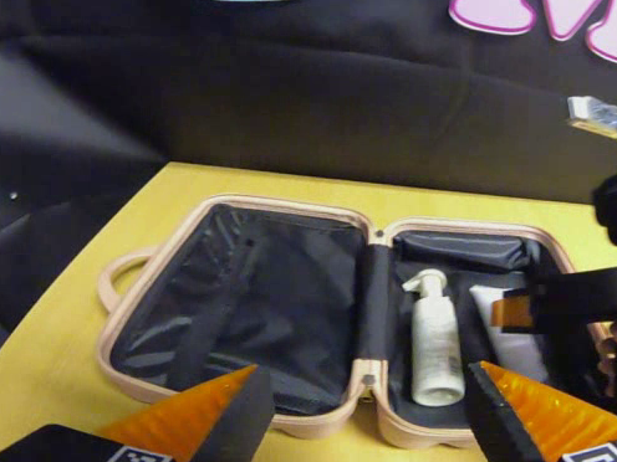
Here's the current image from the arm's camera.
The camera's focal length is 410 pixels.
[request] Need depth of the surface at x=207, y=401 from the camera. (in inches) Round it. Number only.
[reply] 5
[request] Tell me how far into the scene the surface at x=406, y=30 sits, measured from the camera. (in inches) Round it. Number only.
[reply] 17
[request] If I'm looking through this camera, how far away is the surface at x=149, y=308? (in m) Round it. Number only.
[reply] 0.38
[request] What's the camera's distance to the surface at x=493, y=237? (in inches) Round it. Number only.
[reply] 19
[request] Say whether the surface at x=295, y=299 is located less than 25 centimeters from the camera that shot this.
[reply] No.
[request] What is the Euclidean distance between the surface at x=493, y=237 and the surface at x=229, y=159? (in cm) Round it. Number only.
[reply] 47
